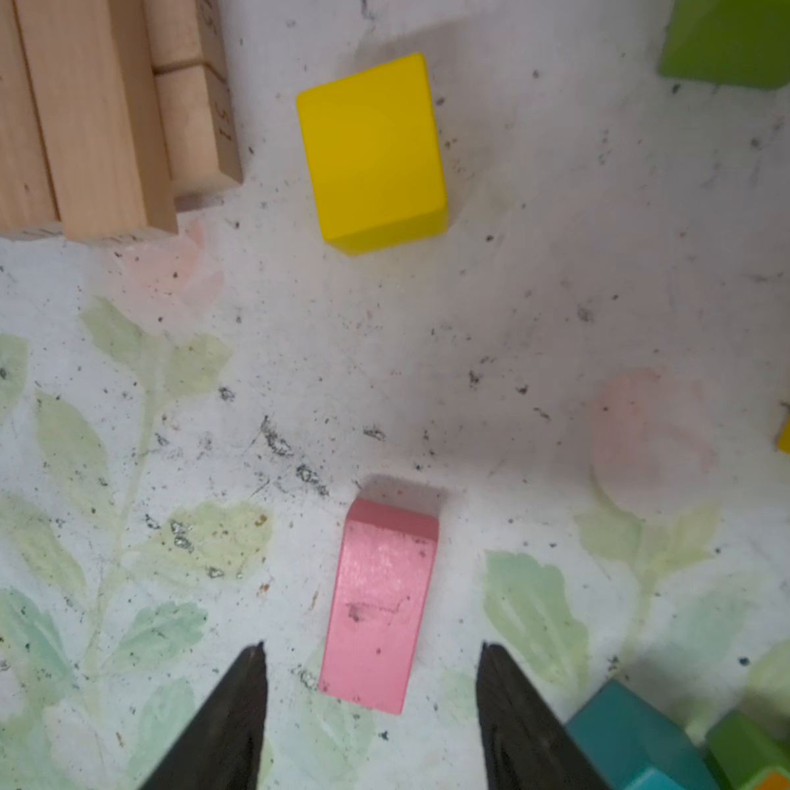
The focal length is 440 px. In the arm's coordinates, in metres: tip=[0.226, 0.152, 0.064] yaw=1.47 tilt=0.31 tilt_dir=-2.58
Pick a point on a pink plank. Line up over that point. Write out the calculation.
Pink plank: pixel (377, 604)
Spot straight below the gripper: (393, 564)
Gap right in the picture ≈ -0.005 m
Gap up in the picture ≈ -0.014 m
Picture right, in the arm's axes = (cos(yaw), sin(yaw)) = (cos(1.47), sin(1.47)) = (0.101, 0.995)
Picture up, in the arm's axes = (-sin(yaw), cos(yaw)) = (-0.995, 0.101)
Move = gap right × picture right + gap up × picture up = -0.005 × (0.101, 0.995) + (-0.014) × (-0.995, 0.101) = (0.013, -0.006) m
Target = tip + move = (0.226, 0.152) + (0.013, -0.006) = (0.239, 0.146) m
Distance to move = √(0.013² + (-0.006)²) = 0.014 m
Lined up before the move (within 0.02 m)? 0.014 < 0.02, so yes
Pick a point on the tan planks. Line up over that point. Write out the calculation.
Tan planks: pixel (58, 116)
Spot straight below the gripper: (393, 564)
Gap right in the picture ≈ -0.083 m
Gap up in the picture ≈ 0.113 m
Picture right, in the arm's axes = (cos(yaw), sin(yaw)) = (cos(1.47), sin(1.47)) = (0.101, 0.995)
Picture up, in the arm's axes = (-sin(yaw), cos(yaw)) = (-0.995, 0.101)
Move = gap right × picture right + gap up × picture up = -0.083 × (0.101, 0.995) + 0.113 × (-0.995, 0.101) = (-0.121, -0.071) m
Target = tip + move = (0.226, 0.152) + (-0.121, -0.071) = (0.105, 0.081) m
Distance to move = √((-0.121)² + (-0.071)²) = 0.140 m
Lined up before the move (within 0.02 m)? 0.140 ≥ 0.02, so no
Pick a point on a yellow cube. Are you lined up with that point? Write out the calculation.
Yellow cube: pixel (374, 150)
Spot straight below the gripper: (393, 564)
Gap right in the picture ≈ -0.003 m
Gap up in the picture ≈ 0.102 m
Picture right, in the arm's axes = (cos(yaw), sin(yaw)) = (cos(1.47), sin(1.47)) = (0.101, 0.995)
Picture up, in the arm's axes = (-sin(yaw), cos(yaw)) = (-0.995, 0.101)
Move = gap right × picture right + gap up × picture up = -0.003 × (0.101, 0.995) + 0.102 × (-0.995, 0.101) = (-0.102, 0.007) m
Target = tip + move = (0.226, 0.152) + (-0.102, 0.007) = (0.124, 0.159) m
Distance to move = √((-0.102)² + 0.007²) = 0.102 m
Lined up (within 0.02 m)? 0.102 ≥ 0.02, so no
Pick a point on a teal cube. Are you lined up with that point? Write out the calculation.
Teal cube: pixel (627, 739)
Spot straight below the gripper: (393, 564)
Gap right in the picture ≈ 0.069 m
Gap up in the picture ≈ -0.043 m
Picture right, in the arm's axes = (cos(yaw), sin(yaw)) = (cos(1.47), sin(1.47)) = (0.101, 0.995)
Picture up, in the arm's axes = (-sin(yaw), cos(yaw)) = (-0.995, 0.101)
Move = gap right × picture right + gap up × picture up = 0.069 × (0.101, 0.995) + (-0.043) × (-0.995, 0.101) = (0.050, 0.064) m
Target = tip + move = (0.226, 0.152) + (0.050, 0.064) = (0.276, 0.216) m
Distance to move = √(0.050² + 0.064²) = 0.081 m
Lined up (within 0.02 m)? 0.081 ≥ 0.02, so no
